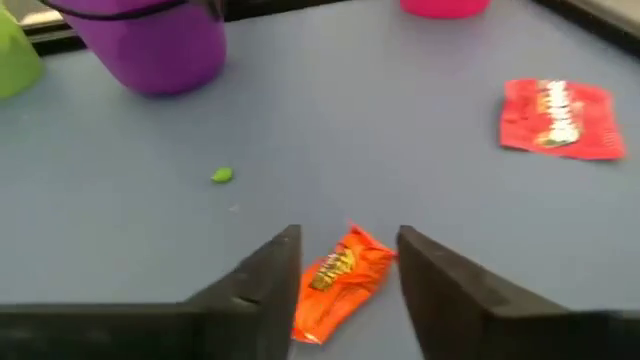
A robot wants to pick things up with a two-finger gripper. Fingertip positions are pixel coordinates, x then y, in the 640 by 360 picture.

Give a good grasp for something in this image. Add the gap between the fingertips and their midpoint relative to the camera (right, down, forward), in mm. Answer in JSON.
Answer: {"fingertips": [[286, 300], [411, 267]], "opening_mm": 70, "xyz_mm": [15, 56, 176]}

